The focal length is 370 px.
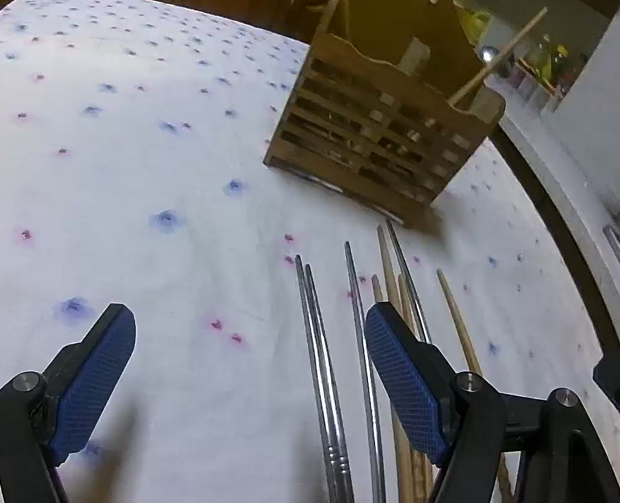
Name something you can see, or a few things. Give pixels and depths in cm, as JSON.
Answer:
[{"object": "slatted wooden utensil holder", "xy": [380, 127], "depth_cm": 25.5}, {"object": "dotted white tablecloth", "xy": [23, 176], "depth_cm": 17.6}]

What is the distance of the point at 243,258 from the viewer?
0.223 meters

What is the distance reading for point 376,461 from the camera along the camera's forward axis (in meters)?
0.181

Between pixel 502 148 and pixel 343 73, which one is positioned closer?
pixel 343 73

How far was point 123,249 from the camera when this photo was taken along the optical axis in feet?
0.615

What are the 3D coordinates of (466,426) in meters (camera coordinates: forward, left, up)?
(0.068, -0.034, -0.037)

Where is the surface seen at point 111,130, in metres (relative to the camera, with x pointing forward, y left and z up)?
(0.233, 0.143, 0.087)

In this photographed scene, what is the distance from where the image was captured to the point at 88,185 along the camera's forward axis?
198 millimetres

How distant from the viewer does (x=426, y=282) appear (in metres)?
0.287

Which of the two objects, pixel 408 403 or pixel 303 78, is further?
pixel 303 78

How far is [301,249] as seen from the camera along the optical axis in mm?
249

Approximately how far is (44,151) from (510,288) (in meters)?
0.420

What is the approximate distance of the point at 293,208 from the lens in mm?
270

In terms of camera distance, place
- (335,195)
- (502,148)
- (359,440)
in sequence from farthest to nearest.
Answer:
1. (502,148)
2. (335,195)
3. (359,440)

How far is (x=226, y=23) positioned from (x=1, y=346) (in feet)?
1.624

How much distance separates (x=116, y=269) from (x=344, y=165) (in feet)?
0.600

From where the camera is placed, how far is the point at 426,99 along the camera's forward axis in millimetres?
234

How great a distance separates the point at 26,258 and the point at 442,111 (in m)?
0.276
